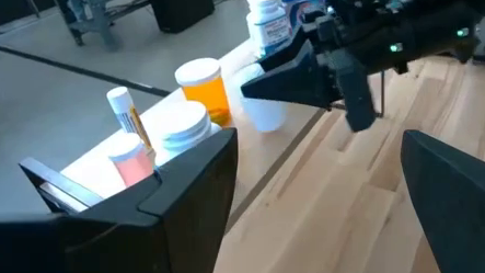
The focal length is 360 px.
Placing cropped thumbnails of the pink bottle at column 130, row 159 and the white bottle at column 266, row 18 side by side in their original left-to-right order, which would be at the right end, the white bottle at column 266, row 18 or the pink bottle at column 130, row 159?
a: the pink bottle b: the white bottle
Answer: b
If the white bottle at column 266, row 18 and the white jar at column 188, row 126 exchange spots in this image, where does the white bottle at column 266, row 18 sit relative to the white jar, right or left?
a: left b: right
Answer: a
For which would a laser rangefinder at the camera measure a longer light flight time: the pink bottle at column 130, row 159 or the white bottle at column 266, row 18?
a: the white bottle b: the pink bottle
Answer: a
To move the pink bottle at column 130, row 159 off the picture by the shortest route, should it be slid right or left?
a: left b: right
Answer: a
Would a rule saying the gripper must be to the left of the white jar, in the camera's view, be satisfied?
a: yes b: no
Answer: b
